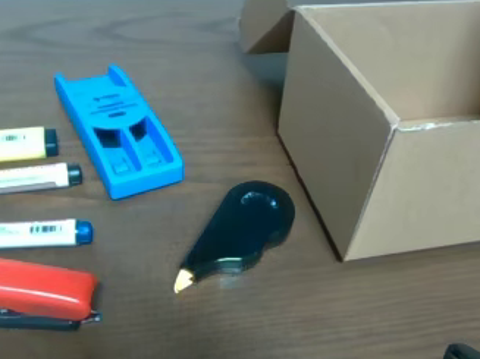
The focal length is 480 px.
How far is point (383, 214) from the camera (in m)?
0.262
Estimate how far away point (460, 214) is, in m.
0.276
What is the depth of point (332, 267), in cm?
29.0
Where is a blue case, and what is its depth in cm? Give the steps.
Location: (122, 132)
Endpoints: (85, 145), (152, 110)
Span in pixels = √((152 − 85)² + (145 − 110)²) = 76 px
Actual span ≈ 5.5 cm
Distance from the camera = focal length × actual span ÷ span in pixels = 480 × 5.5 ÷ 76 = 34.7 cm
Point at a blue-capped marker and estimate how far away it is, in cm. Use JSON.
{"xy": [69, 232], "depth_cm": 27.9}
